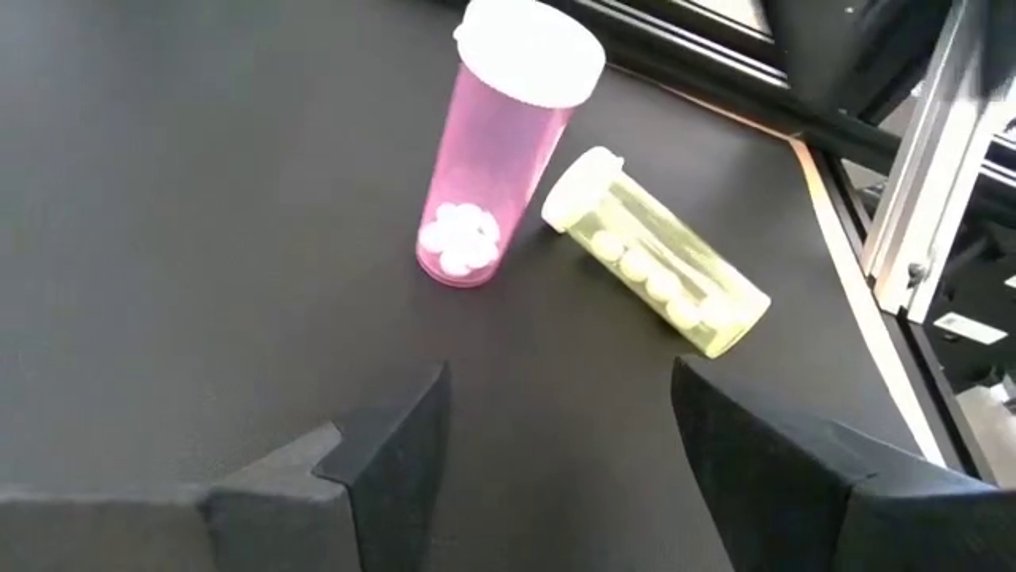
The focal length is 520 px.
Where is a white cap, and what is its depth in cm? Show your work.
Position in the image: (594, 172)
Opposite edges: (552, 226), (608, 151)
Size in the image = √((608 - 552)² + (226 - 151)²) = 94 px
Actual size ≈ 2.6 cm
Distance from the camera = focal length · actual size / size in the image = 520 · 2.6 / 94 = 14.4 cm
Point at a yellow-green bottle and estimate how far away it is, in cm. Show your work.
Position in the image: (600, 207)
Opposite edges: (565, 172), (739, 337)
Size in the image = √((739 - 565)² + (337 - 172)²) = 240 px
Actual size ≈ 6.4 cm
Distance from the camera = focal length · actual size / size in the image = 520 · 6.4 / 240 = 13.9 cm
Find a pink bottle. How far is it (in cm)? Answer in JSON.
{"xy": [531, 69], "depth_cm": 8.6}
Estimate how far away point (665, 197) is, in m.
0.184
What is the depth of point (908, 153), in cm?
20.2
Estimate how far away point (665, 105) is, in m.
0.228
